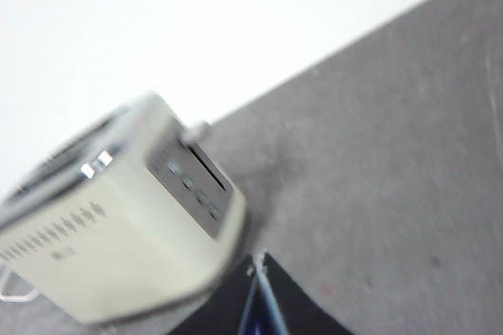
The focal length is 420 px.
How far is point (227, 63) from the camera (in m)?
0.808
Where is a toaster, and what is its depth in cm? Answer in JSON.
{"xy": [123, 226], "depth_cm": 38.6}
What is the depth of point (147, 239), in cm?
39.4
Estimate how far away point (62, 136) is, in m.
0.958
